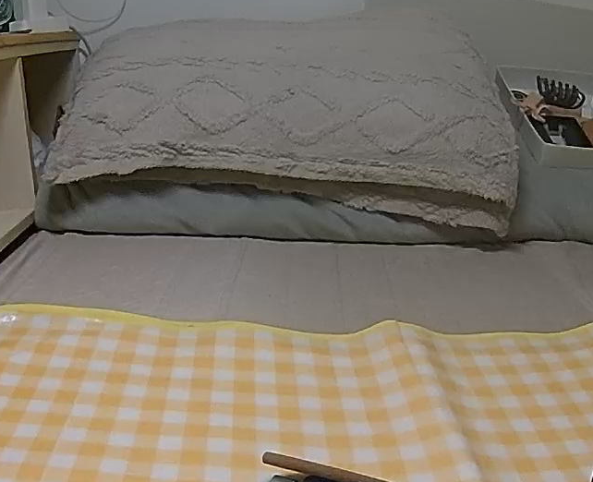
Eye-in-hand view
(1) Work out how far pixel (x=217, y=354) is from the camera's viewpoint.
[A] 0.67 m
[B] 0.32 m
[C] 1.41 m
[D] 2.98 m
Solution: [A]
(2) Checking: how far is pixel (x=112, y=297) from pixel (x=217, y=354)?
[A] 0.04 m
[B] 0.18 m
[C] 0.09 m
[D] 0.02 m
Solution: [B]
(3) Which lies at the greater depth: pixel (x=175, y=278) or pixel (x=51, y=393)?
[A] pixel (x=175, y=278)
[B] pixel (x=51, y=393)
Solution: [A]
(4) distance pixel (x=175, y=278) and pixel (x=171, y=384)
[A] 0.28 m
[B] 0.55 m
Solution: [A]
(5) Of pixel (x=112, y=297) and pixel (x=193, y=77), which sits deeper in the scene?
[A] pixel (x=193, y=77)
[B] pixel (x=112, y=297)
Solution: [A]
